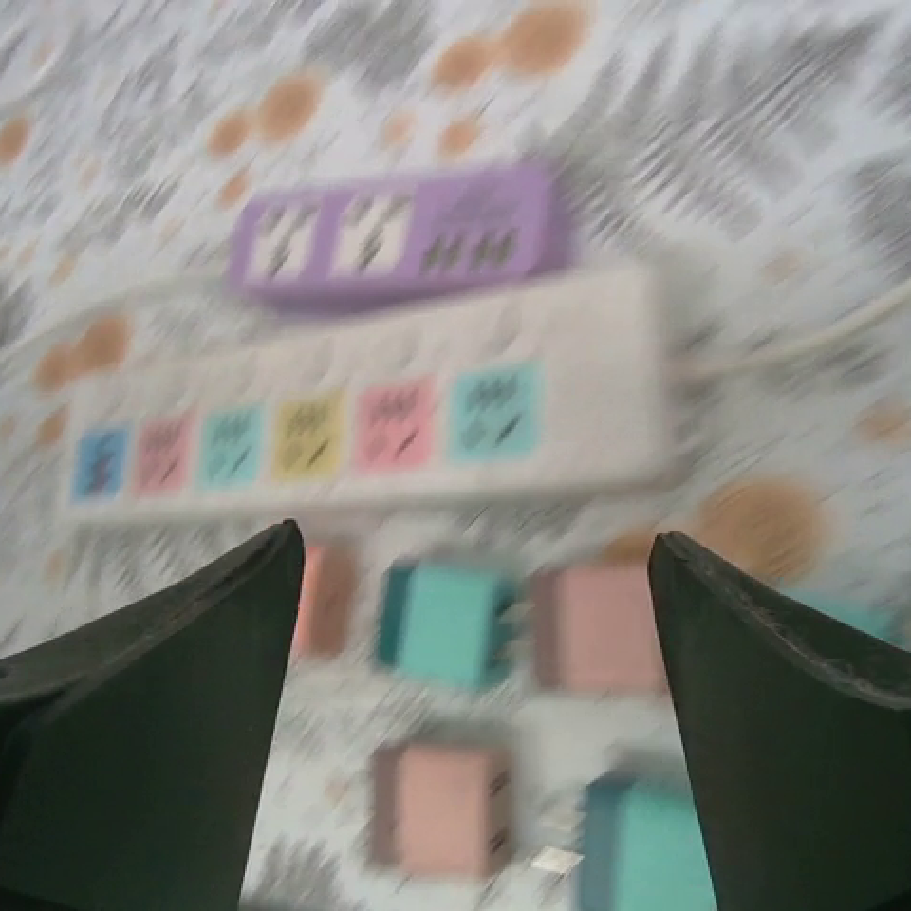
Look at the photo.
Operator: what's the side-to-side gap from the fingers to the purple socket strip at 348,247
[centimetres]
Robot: Left by 5.7cm.
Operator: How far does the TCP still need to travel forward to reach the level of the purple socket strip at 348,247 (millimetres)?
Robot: 189mm.
